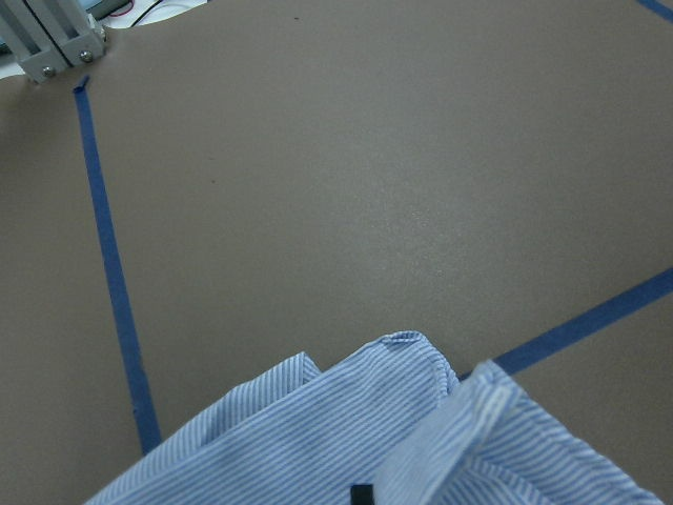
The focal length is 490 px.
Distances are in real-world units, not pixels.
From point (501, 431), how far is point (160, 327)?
17.7 cm

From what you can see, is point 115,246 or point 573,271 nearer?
point 573,271

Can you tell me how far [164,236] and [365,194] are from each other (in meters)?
0.125

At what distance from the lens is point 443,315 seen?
237 mm

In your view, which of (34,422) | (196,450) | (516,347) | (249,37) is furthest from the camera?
(249,37)

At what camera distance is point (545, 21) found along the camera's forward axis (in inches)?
13.64

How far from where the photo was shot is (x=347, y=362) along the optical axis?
22.6 cm

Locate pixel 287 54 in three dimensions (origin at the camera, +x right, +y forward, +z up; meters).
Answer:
(-0.039, 0.377, 0.153)

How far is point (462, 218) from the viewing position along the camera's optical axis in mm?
267

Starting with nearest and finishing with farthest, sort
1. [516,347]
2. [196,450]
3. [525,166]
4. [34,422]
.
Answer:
[196,450]
[516,347]
[34,422]
[525,166]

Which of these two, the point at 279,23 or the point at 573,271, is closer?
the point at 573,271

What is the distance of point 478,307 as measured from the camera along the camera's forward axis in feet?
0.774

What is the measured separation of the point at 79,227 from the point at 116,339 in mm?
94

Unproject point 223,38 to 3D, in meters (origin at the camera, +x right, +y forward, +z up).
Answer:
(-0.095, 0.404, 0.176)

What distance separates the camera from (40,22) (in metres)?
0.375

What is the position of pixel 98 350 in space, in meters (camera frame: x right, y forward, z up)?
(-0.128, 0.260, -0.054)

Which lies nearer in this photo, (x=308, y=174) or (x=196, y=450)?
(x=196, y=450)

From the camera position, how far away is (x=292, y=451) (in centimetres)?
20.3

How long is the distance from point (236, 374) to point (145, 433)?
5.0 cm

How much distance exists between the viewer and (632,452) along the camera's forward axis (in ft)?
0.626

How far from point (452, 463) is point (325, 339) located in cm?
8.4

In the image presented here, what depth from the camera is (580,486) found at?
0.181 meters

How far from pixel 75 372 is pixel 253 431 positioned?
115 mm
